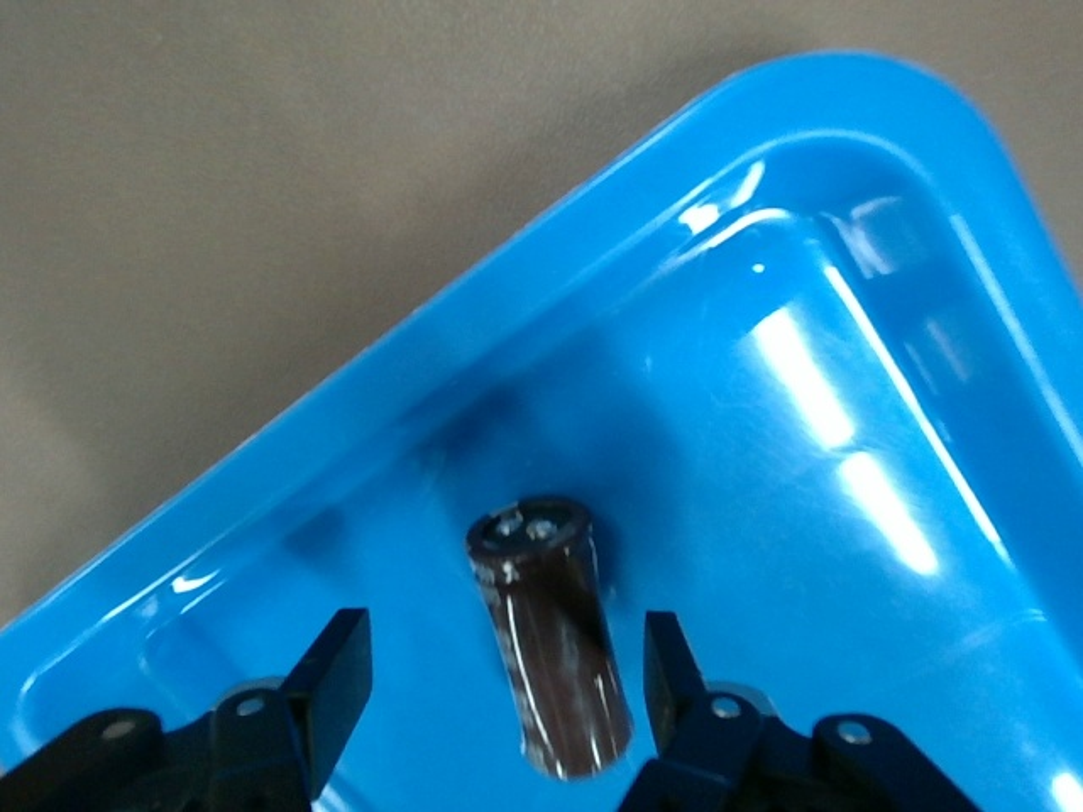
- The length of the dark cylindrical capacitor is what? No need to be exact.
- roughly 0.06 m
- Would a 0.038 m slot accommodate the dark cylindrical capacitor widthwise? Reply YES or NO.
- YES
